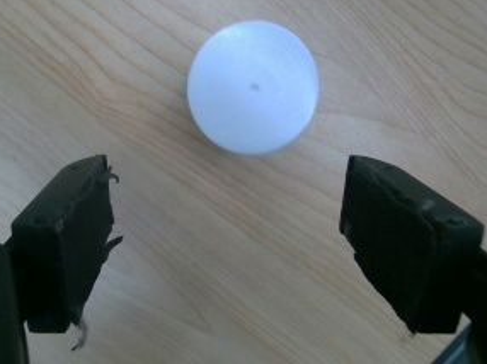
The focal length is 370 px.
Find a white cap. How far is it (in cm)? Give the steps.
Pixel: (254, 87)
Endpoints: (252, 21), (252, 153)
Size in the image = 153 - 21 = 132 px
Physical size ~ 3.9 cm
Distance = focal length * physical size / size in the image = 370 * 3.9 / 132 = 10.9 cm
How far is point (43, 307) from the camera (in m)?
0.071
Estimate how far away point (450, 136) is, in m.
0.168
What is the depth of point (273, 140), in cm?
11.3
